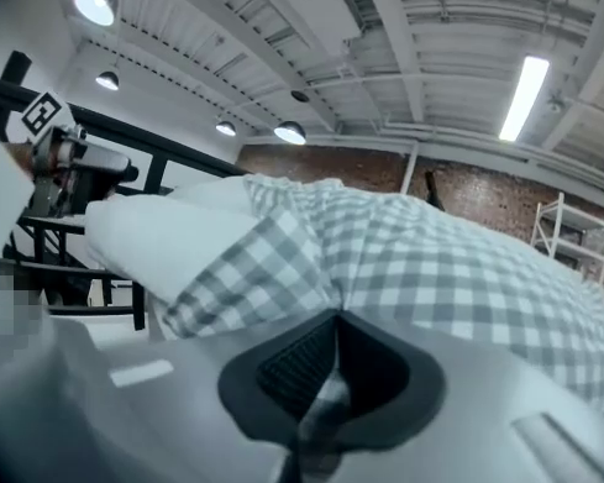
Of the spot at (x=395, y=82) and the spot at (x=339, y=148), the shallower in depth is the spot at (x=395, y=82).
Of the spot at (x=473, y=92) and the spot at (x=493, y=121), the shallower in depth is the spot at (x=473, y=92).
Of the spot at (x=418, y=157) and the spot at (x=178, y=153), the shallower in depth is the spot at (x=178, y=153).
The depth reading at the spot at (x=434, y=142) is 2.3 meters.
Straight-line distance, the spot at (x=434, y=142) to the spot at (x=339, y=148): 1.9 meters.
